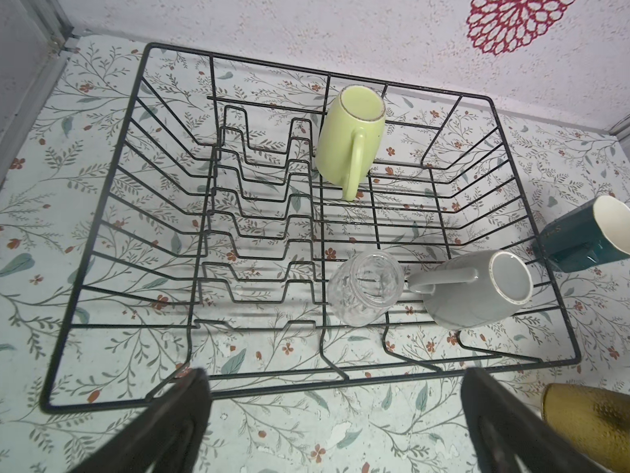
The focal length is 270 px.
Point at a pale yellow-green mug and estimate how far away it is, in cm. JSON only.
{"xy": [352, 126], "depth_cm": 31.1}
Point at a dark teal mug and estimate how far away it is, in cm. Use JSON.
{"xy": [599, 234], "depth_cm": 35.2}
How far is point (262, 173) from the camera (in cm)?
40.0
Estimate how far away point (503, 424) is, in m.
0.073
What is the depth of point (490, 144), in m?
0.543
